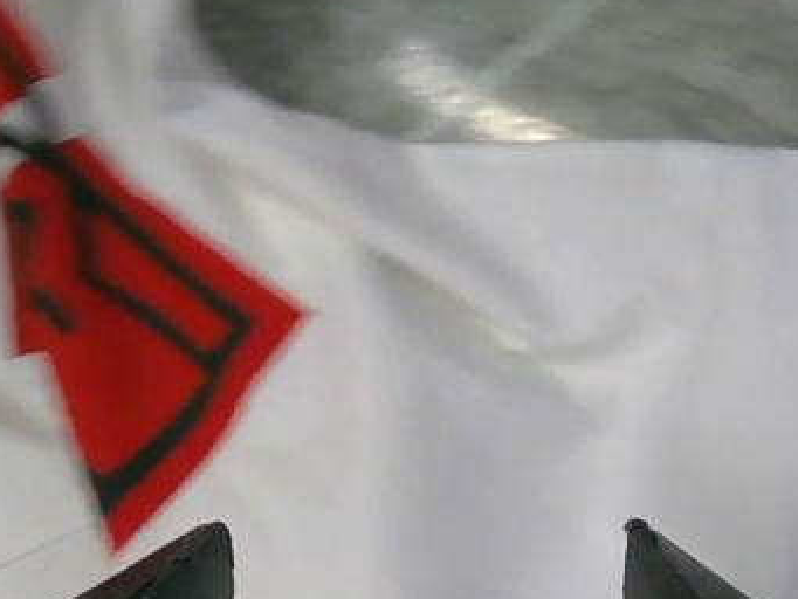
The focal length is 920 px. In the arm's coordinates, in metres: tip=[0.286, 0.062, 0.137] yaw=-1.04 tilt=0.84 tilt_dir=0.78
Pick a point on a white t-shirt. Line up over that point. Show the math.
White t-shirt: pixel (625, 324)
Going straight down, the gripper lands at: (557, 471)
Offset right in the image: about 0.019 m
Offset up in the image: about 0.043 m
Image right, in the arm's axes = (cos(yaw), sin(yaw)) = (cos(-1.04), sin(-1.04)) = (0.506, -0.862)
Image up, in the arm's axes = (-sin(yaw), cos(yaw)) = (0.862, 0.506)
Move = offset right * image right + offset up * image up = 0.019 * (0.506, -0.862) + 0.043 * (0.862, 0.506) = (0.047, 0.005) m
Target = tip + move = (0.286, 0.062) + (0.047, 0.005) = (0.333, 0.067) m
Length of the move = sqrt(0.047^2 + 0.005^2) = 0.047 m
Lined up before moving (within 0.02 m)? 0.047 >= 0.02, so no
